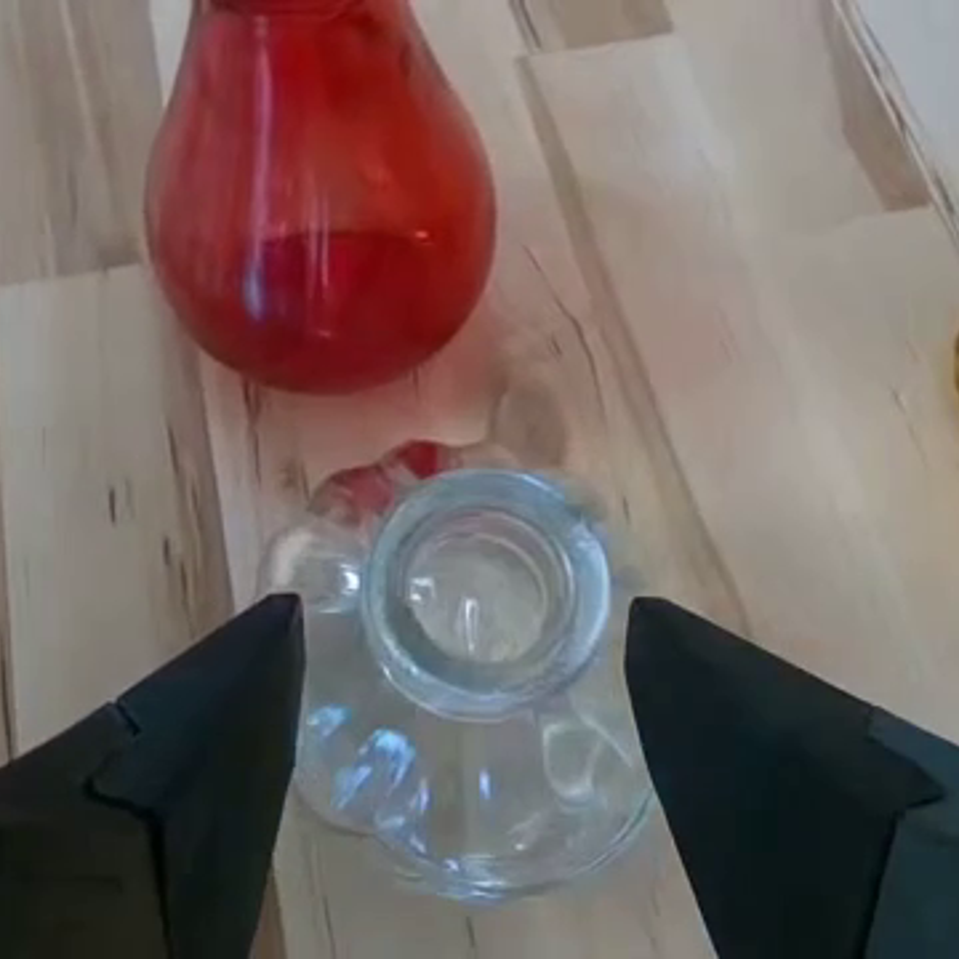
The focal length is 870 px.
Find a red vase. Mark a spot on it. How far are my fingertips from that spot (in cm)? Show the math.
Where the fingertips would meet: pixel (479, 638), depth ~ 11.0 cm
Red vase: pixel (318, 195), depth ~ 13.5 cm
Forward = object depth - fingertip depth = 13.5 - 11.0 = 2.5 cm
Right of the fingertips ~ -2.3 cm
Down from the fingertips ~ -6.5 cm
Total distance = sqrt(forward**2 + right**2 + down**2) = sqrt(2.5**2 + (-2.3)**2 + (-6.5)**2) = 7.3 cm
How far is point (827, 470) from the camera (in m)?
0.183
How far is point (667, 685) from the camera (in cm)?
9.3
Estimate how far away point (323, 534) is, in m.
0.171
